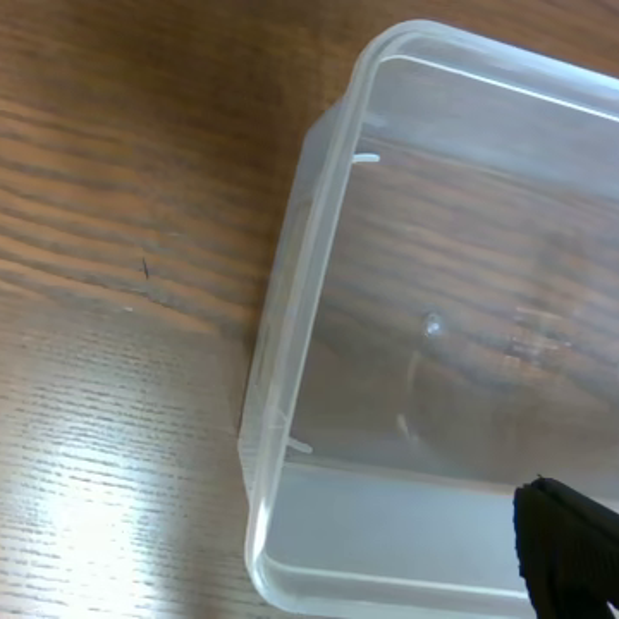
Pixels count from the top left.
> would 20 inches of forward travel leave the gripper short of the container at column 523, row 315
Options: Yes | No
No
> How far left/right must the TCP travel to sit in line with the container?
Options: right: 5.7 inches | left: 5.7 inches
right: 5.7 inches
